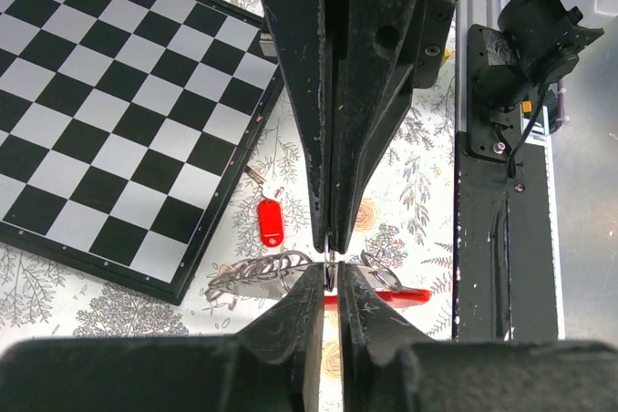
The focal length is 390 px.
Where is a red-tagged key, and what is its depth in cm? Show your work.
Pixel: (269, 221)
Edges: (268, 198), (274, 246)
Size in the image = sqrt((274 - 268)^2 + (246 - 198)^2) = 48 px
Physical size ≈ 4.8 cm
Distance = focal length * physical size / size in the image = 390 * 4.8 / 48 = 39.0 cm
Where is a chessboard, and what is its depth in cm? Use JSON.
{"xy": [89, 137], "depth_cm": 35.0}
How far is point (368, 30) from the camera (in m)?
0.109
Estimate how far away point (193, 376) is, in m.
0.033
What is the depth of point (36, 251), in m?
0.313
